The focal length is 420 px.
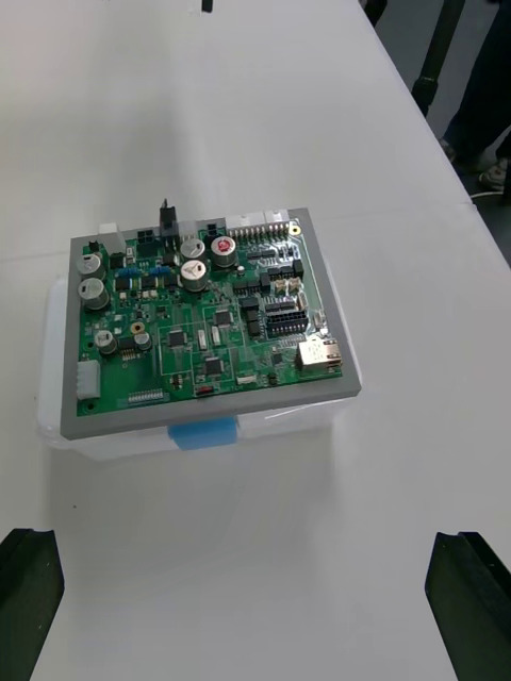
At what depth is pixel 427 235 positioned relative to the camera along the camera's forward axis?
51.6 cm

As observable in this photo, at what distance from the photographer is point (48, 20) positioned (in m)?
0.786

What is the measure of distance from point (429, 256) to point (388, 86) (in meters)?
0.357

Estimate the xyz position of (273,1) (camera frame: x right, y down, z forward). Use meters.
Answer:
(0.046, -0.664, 0.807)

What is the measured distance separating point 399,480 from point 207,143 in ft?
1.684

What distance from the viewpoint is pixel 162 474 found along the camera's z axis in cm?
38.5

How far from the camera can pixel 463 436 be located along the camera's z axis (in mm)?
390

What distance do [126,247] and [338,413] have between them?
24.5 centimetres

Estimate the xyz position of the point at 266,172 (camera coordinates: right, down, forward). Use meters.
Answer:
(0.024, -0.232, 0.573)

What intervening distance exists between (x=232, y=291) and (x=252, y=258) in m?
0.032

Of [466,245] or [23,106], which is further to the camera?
[23,106]

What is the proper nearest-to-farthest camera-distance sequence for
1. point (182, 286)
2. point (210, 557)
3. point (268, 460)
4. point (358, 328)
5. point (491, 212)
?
point (182, 286)
point (210, 557)
point (268, 460)
point (358, 328)
point (491, 212)

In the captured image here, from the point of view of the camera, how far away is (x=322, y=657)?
0.317 metres

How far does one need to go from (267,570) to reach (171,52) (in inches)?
31.81

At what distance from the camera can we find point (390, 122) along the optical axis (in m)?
0.626

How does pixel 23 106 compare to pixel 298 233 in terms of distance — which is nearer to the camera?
pixel 298 233

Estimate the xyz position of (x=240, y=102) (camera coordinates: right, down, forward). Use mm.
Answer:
(-15, -376, 653)

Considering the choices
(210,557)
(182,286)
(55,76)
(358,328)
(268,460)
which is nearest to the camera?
(182,286)

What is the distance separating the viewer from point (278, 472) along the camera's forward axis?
0.384 metres

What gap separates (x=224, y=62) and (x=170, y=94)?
12.3cm

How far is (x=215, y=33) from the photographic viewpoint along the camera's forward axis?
29.66 inches

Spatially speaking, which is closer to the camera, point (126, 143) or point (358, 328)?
point (358, 328)

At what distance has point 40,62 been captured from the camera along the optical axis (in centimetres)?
72.0
